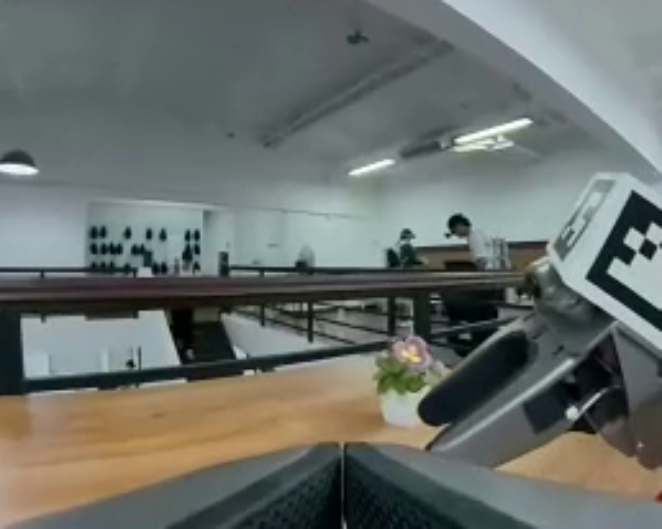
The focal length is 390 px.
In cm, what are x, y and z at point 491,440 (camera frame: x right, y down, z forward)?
(8.2, 9.1, 18.2)

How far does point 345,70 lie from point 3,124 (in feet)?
14.33

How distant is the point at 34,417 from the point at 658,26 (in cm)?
512.6

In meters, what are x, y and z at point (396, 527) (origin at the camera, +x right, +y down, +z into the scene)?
(0.015, 0.061, 0.079)

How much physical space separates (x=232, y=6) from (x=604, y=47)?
11.048ft

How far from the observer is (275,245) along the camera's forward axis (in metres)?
5.24

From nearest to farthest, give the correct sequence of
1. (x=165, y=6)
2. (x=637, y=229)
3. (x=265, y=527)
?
(x=265, y=527)
(x=637, y=229)
(x=165, y=6)

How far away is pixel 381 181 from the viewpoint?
5.64 metres

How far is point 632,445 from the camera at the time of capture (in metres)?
0.18

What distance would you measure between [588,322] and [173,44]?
4.33 m

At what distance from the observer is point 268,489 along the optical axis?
81 millimetres

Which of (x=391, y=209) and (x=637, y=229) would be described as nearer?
(x=637, y=229)

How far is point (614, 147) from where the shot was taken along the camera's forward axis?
121.21 inches

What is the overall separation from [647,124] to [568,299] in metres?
5.02

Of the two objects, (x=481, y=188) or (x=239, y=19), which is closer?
(x=239, y=19)

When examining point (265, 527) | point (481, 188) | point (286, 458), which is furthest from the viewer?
point (481, 188)

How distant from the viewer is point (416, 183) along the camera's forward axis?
5.56 m

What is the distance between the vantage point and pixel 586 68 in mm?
2417

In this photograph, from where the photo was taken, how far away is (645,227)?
15.3cm

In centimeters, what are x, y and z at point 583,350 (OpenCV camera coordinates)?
(12.0, 4.2, 16.3)

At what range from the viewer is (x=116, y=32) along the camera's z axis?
10.242 ft

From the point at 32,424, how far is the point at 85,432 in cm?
10.3

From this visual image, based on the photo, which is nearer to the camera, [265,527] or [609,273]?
[265,527]
